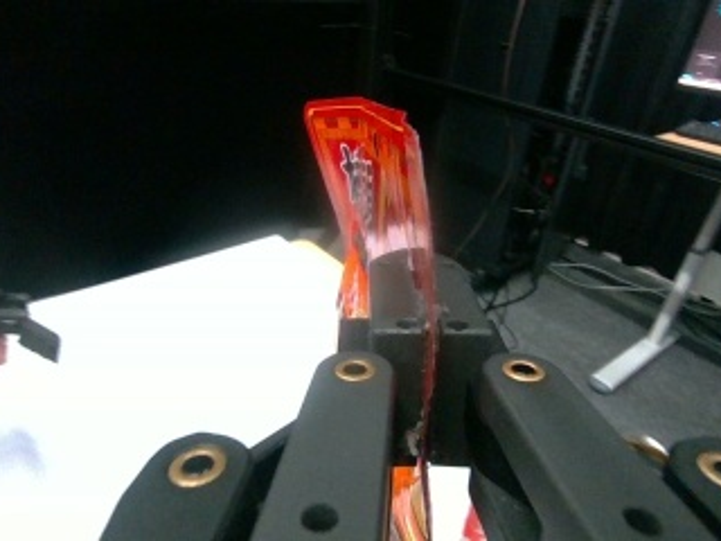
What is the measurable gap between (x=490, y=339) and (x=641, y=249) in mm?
2338

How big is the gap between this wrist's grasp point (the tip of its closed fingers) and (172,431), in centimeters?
46.8

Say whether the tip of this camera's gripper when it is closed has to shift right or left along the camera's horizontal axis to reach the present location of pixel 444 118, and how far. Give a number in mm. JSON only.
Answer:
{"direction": "right", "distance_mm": 269}

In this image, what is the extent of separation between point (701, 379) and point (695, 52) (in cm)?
101.3

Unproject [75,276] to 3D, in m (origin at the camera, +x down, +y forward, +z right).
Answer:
(0.015, 1.316, -0.768)

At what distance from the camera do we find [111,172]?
1276mm

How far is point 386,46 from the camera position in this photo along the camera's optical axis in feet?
5.106

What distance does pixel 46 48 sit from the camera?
1068 millimetres

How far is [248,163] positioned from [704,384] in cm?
162.9

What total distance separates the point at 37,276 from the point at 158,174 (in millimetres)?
404

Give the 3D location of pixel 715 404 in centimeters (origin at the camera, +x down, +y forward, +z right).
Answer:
(41.5, 150.1, 109.8)

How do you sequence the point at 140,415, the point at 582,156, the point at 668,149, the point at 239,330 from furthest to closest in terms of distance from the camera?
the point at 582,156 → the point at 668,149 → the point at 239,330 → the point at 140,415

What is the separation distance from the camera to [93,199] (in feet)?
4.171

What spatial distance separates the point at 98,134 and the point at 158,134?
0.152m

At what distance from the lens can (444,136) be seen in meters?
1.641

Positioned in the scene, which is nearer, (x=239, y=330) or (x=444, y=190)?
(x=239, y=330)

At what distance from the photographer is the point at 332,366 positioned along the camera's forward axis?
72 mm

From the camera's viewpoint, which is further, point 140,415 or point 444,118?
point 444,118

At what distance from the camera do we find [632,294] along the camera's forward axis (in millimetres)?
1997

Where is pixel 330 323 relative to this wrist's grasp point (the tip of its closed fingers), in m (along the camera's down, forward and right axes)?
(0.067, 0.563, -0.051)

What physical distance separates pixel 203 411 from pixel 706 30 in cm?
156.0

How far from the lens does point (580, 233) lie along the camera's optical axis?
90.02 inches

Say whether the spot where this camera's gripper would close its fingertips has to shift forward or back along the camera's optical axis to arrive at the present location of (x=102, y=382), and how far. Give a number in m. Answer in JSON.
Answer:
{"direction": "forward", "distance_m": 0.440}

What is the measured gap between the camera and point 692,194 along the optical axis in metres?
1.869

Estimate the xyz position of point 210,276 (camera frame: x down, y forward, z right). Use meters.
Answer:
(0.009, 0.752, -0.230)

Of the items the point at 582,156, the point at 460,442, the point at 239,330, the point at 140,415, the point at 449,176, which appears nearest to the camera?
the point at 460,442

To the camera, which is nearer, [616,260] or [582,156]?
[582,156]
